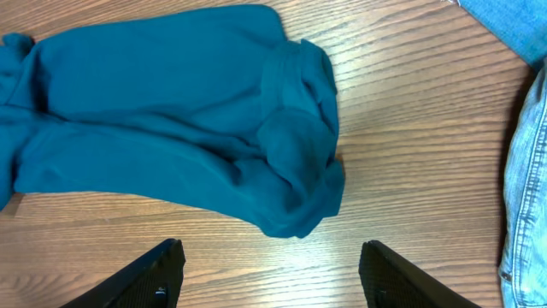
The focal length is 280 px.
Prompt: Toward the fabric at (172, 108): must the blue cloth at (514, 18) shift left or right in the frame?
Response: left

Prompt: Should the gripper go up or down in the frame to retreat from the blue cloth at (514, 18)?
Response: down

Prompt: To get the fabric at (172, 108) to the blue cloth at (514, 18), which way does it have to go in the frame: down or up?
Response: up

